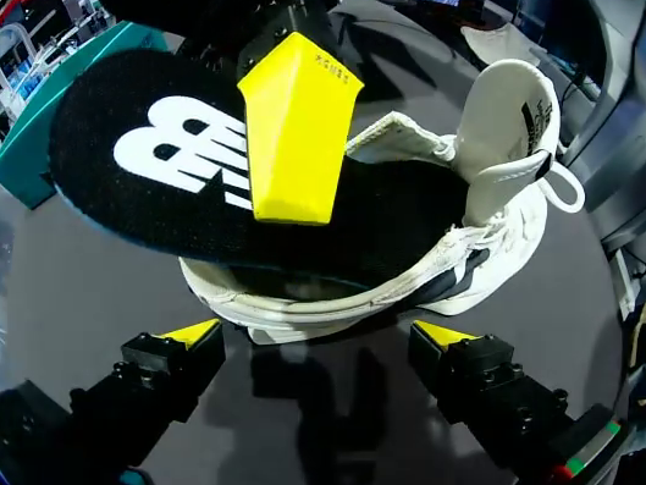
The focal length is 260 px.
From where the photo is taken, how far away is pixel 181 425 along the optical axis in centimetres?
15.3

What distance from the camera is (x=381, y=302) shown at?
107 millimetres

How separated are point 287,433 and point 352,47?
53.8 cm

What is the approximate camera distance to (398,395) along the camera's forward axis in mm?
167

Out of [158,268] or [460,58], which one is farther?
[460,58]

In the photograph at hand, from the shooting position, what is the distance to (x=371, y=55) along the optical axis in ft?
1.142

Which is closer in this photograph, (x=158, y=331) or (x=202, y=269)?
(x=202, y=269)

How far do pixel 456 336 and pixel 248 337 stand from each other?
0.152m

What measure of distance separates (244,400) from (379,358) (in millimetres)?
109

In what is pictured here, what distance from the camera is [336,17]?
43.9cm

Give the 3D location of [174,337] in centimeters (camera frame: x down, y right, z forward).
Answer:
(3.4, -5.2, 7.6)

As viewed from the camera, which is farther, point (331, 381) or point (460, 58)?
point (460, 58)

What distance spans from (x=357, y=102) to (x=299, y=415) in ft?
1.111

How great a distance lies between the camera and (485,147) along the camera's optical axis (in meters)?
0.106

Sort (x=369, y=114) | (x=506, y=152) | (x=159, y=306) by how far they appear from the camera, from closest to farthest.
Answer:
(x=506, y=152) → (x=159, y=306) → (x=369, y=114)

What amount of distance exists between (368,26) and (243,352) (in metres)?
0.626

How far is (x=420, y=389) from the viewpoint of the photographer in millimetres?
168

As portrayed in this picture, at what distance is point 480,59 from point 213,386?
212.5 centimetres

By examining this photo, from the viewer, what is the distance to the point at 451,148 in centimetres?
12.5

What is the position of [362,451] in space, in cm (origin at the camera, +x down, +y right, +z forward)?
(16.1, 2.9, 14.8)

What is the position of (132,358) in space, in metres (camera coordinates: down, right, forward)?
(0.035, -0.056, 0.055)

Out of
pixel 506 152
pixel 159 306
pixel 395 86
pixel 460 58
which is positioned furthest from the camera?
pixel 460 58

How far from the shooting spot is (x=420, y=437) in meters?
0.150
